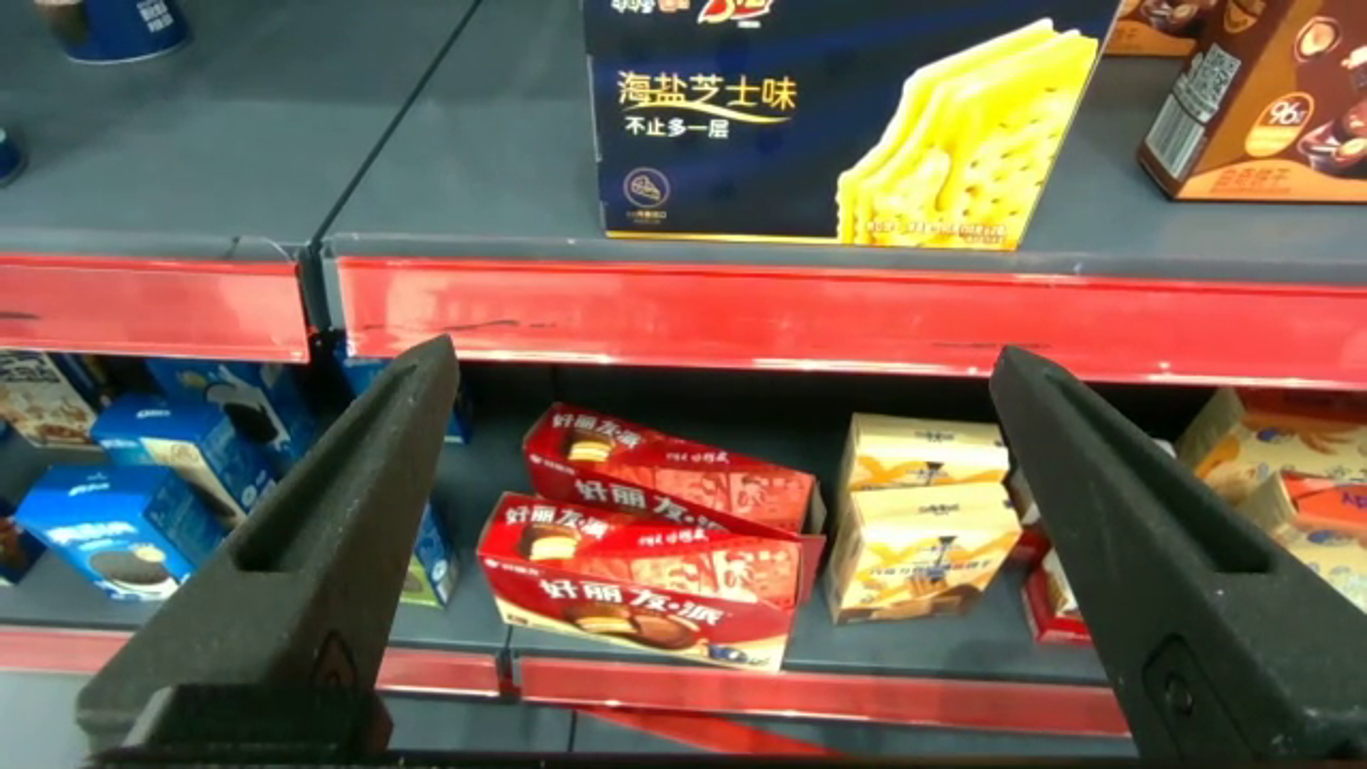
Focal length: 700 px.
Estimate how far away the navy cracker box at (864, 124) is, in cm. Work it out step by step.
Physical span ≈ 15.8 cm
Opposite edges: (596, 124), (1069, 124)
Apparent span = 1069 − 596 = 473 px
Depth = focal length × physical span / apparent span = 700 × 15.8 / 473 = 23.4 cm
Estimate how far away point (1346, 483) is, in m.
0.501
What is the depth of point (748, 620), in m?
0.522
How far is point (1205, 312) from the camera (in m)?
0.266
